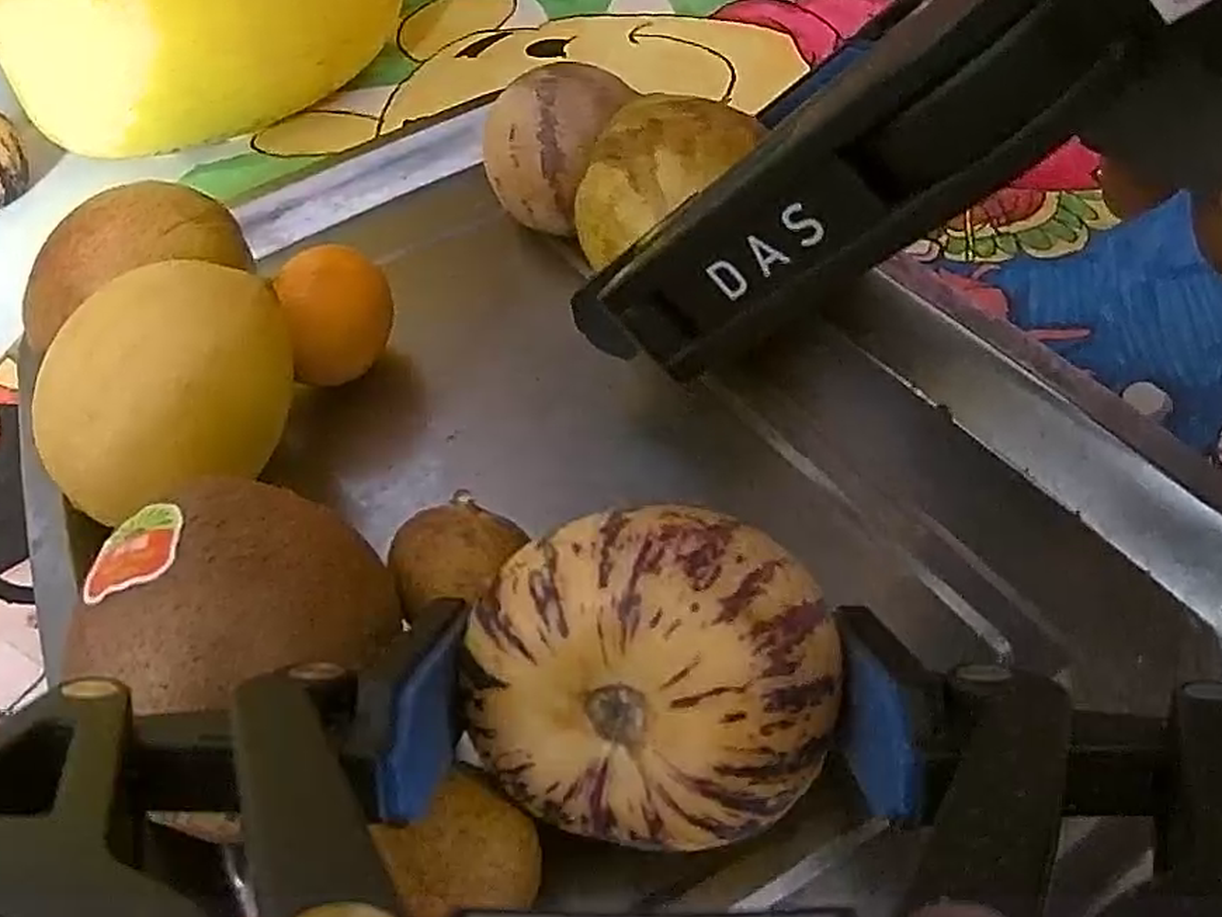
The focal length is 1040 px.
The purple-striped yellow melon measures 0.05 metres across.
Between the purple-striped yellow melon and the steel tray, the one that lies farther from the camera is the steel tray.
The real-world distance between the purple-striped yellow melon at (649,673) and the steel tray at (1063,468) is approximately 0.11 metres.
